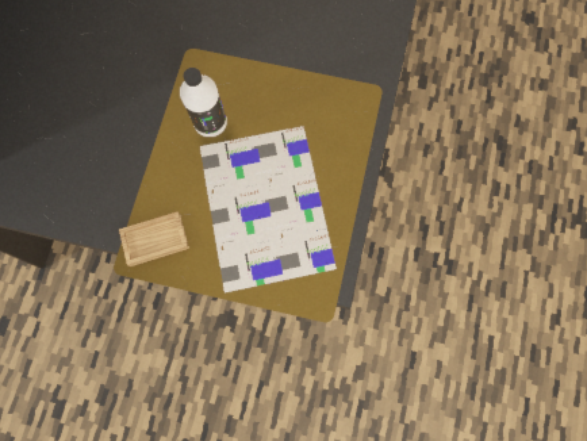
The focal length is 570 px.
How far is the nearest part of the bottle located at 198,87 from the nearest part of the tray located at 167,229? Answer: 167 mm
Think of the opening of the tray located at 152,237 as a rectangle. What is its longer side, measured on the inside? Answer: 98 mm
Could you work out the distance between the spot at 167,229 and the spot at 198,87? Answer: 273 mm
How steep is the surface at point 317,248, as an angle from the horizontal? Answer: 0°
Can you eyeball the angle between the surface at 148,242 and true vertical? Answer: 90°
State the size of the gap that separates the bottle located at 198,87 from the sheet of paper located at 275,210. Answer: 16 mm
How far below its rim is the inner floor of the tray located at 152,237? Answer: 10 mm
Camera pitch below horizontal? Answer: 74°
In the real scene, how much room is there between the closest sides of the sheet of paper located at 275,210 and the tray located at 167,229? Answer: 51 mm
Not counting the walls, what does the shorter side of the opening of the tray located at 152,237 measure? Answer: 56 mm
